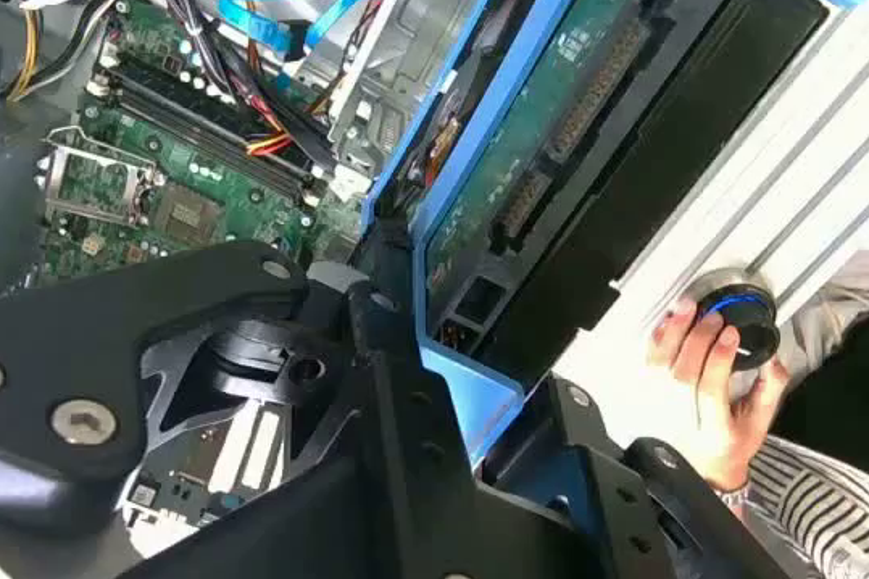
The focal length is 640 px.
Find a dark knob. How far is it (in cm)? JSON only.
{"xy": [745, 304], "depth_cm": 47.2}
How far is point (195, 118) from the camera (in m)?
0.407
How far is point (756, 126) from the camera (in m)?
0.436
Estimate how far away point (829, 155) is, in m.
0.445
